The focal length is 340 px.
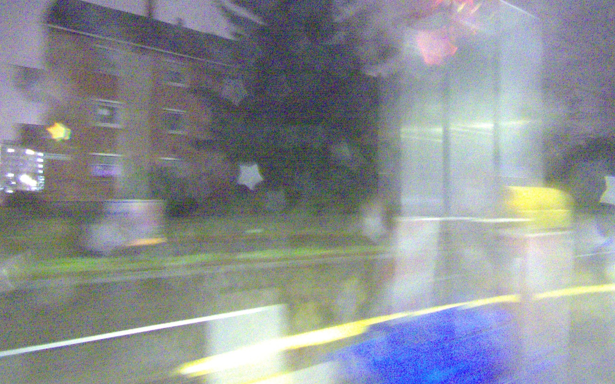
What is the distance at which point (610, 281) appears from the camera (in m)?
5.60

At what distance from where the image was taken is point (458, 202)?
9.58ft

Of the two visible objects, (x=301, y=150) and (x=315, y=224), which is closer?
(x=315, y=224)

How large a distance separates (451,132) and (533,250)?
1.21 metres

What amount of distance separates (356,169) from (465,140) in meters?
9.05

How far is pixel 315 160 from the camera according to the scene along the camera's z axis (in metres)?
14.0

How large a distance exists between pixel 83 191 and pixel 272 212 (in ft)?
37.2

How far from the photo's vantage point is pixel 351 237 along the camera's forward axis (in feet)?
36.7

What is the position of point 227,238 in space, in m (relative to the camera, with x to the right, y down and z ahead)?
(-2.35, 1.32, 10.05)

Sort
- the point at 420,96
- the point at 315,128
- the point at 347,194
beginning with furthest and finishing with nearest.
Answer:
the point at 315,128, the point at 347,194, the point at 420,96

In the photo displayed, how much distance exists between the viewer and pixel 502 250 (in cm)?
231

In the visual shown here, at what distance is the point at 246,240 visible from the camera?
1015 cm

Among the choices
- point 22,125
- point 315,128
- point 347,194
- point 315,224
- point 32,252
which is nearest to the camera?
point 32,252

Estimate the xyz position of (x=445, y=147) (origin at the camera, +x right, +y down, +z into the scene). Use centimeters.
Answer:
(127, -40, 312)

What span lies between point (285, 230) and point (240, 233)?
153 centimetres

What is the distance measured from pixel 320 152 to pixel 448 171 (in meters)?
12.2

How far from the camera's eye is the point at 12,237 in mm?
8469

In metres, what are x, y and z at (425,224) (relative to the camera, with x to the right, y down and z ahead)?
(1.14, 0.30, 3.28)

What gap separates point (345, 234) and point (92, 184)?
14310 mm

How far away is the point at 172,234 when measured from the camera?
998 cm

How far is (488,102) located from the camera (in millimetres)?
2714

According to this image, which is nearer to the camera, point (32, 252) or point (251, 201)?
point (32, 252)

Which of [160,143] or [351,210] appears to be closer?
[351,210]
